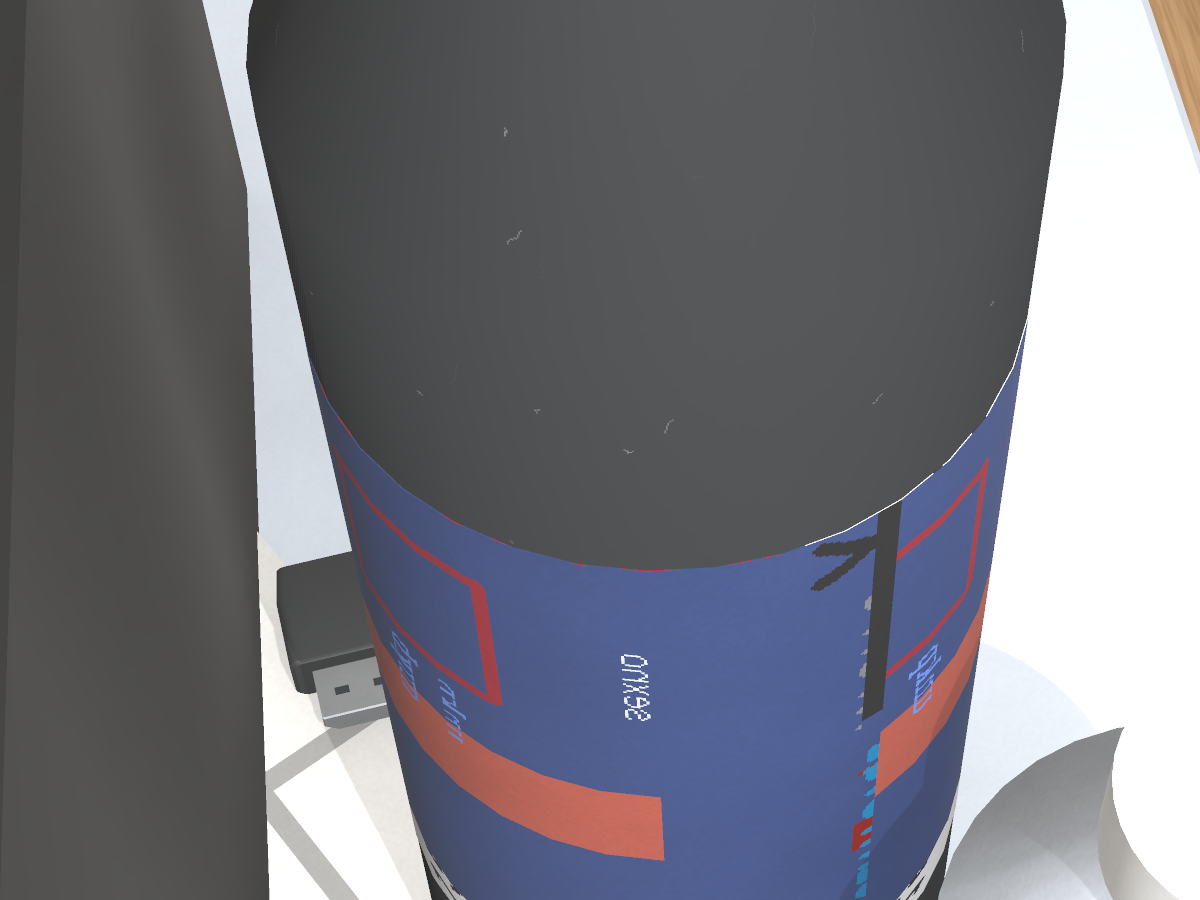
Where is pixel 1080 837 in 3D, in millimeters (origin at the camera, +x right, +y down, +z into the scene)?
(50, 40, 274)

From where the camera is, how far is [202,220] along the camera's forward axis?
0.41 meters

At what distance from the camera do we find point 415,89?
0.716ft

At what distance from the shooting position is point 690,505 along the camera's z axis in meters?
0.24

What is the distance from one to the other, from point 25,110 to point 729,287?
8.6cm

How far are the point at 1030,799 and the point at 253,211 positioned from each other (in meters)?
0.23

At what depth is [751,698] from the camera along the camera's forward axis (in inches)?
10.84

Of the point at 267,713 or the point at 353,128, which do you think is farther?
the point at 267,713

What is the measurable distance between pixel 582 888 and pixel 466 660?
48 mm

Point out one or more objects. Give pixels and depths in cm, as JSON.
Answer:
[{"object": "plug", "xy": [330, 639], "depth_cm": 41.3}]

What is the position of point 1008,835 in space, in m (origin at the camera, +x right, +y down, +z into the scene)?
(0.045, 0.042, 0.289)

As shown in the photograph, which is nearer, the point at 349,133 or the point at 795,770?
the point at 349,133

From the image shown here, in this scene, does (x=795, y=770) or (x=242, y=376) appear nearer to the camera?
(x=795, y=770)

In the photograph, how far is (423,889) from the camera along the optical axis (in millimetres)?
399

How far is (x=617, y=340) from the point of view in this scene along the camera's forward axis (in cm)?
22.3

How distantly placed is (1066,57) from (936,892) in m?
0.19

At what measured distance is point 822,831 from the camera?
30.7 centimetres

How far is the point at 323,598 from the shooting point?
1.368 ft
